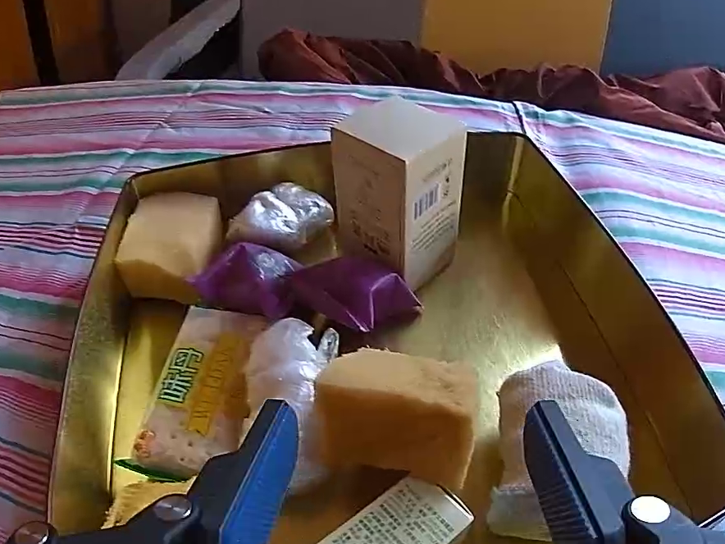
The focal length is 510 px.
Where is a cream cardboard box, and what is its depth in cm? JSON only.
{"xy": [401, 191], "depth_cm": 23.6}
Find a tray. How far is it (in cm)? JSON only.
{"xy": [651, 326], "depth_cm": 23.2}
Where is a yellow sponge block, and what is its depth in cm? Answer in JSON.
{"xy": [393, 417], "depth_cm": 17.2}
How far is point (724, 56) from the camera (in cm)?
89.3
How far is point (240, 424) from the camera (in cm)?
20.4
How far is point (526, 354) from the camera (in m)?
0.271
